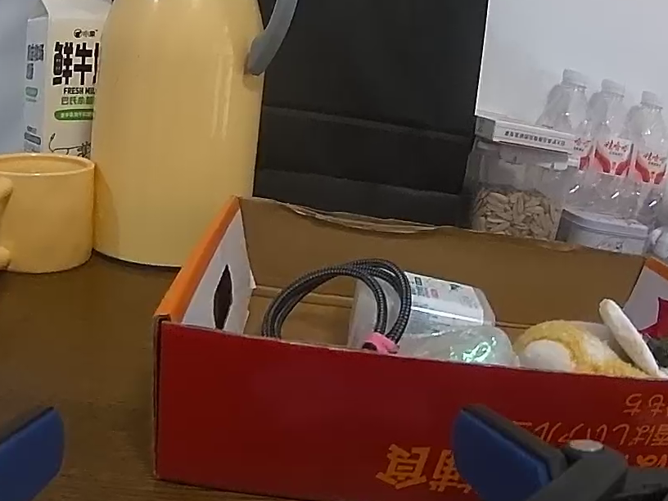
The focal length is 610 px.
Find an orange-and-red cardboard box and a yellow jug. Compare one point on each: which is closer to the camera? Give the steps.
Orange-and-red cardboard box: pixel (306, 416), depth ≈ 21.5 cm
Yellow jug: pixel (188, 47), depth ≈ 43.6 cm
Compare the depths: 21.5 < 43.6
Closer: orange-and-red cardboard box
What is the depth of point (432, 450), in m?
0.22
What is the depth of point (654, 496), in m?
0.08
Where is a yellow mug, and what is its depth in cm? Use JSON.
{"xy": [29, 213], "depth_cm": 42.4}
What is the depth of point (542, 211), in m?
0.61
